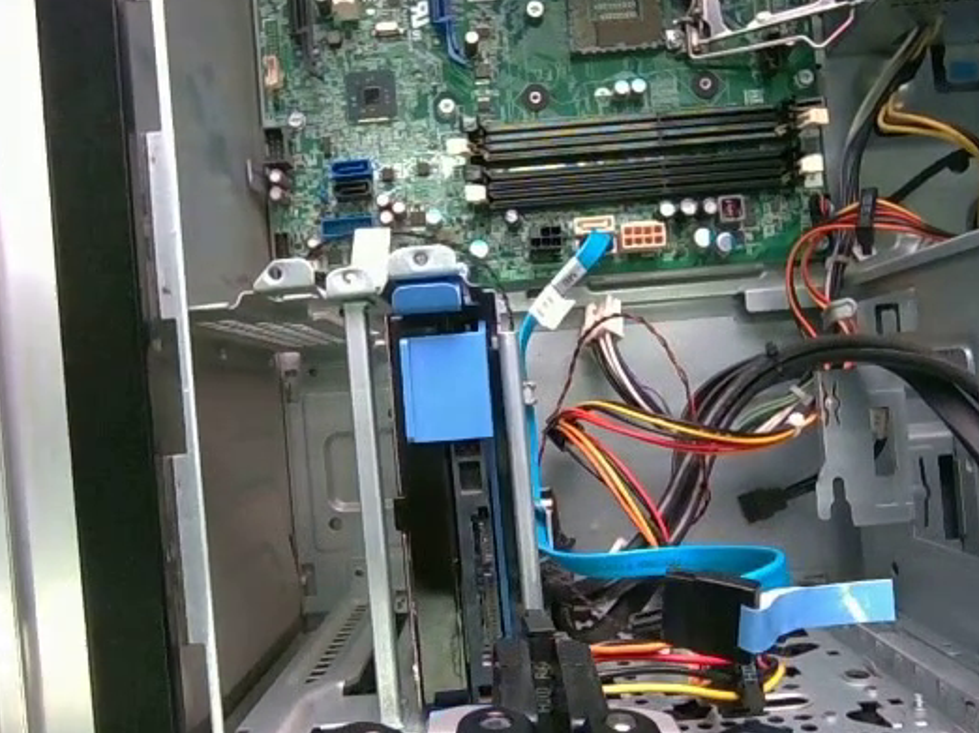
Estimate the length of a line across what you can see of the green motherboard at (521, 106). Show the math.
Physical size ~ 23.1 cm
Opposite edges: (263, 106), (792, 106)
Apparent size = 792 - 263 = 529 px
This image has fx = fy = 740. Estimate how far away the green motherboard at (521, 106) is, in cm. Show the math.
Distance = focal length * physical size / apparent size = 740 * 23.1 / 529 = 32.3 cm
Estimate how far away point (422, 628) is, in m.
0.189
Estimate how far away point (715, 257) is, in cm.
32.8
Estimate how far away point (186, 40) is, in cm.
25.6
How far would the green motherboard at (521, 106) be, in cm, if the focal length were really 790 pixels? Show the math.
Distance = focal length * physical size / apparent size = 790 * 23.1 / 529 = 34.5 cm
